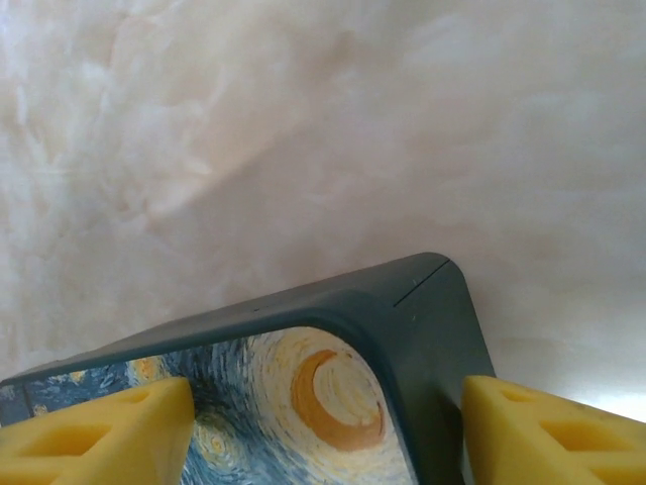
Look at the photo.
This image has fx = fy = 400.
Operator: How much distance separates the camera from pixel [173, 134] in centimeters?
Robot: Depth: 19.4 centimeters.
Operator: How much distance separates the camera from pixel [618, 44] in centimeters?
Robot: Depth: 10.1 centimeters.
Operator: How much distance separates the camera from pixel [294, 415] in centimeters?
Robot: Depth: 8.5 centimeters.
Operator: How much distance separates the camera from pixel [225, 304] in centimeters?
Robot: Depth: 19.5 centimeters.
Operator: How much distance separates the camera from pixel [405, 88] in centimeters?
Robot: Depth: 13.2 centimeters.
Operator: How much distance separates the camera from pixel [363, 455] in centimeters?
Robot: Depth: 7.8 centimeters.
